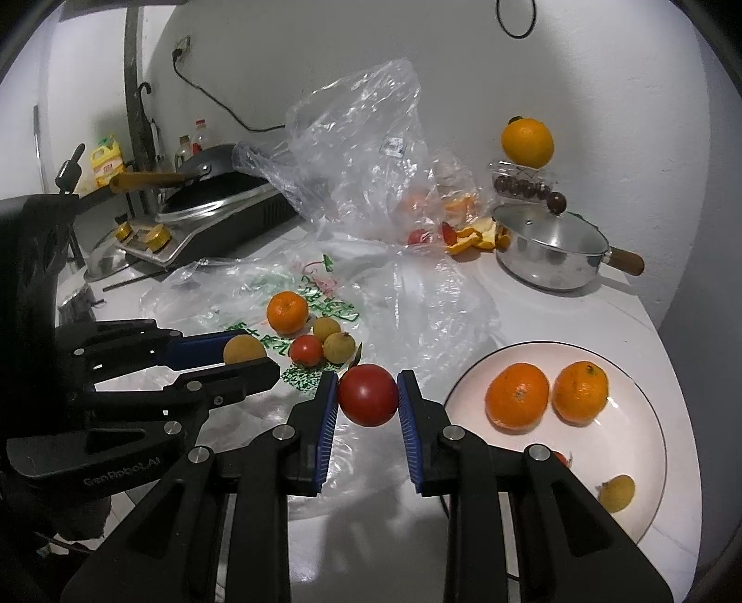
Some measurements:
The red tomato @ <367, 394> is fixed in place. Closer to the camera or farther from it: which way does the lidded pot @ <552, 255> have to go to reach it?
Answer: Closer
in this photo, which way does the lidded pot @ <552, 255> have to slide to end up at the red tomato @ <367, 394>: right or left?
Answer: Left
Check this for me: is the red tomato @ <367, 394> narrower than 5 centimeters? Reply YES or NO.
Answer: YES
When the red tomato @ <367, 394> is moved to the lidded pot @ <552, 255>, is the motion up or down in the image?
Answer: Up
